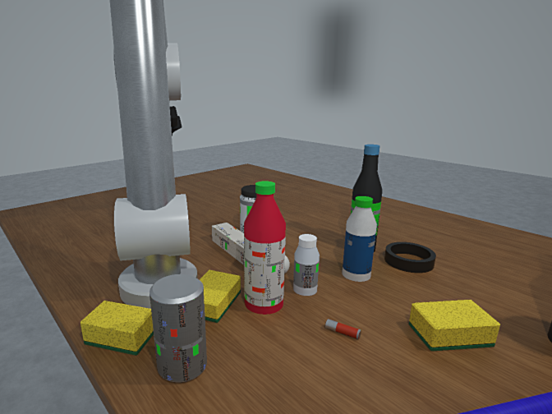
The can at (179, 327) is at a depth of 16.9 in.
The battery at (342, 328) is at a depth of 22.1 in.
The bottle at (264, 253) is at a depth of 22.4 in.
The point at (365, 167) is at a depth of 31.0 in.
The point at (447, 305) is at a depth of 23.0 in.
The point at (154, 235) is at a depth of 22.5 in.
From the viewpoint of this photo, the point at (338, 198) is 47.6 in away.
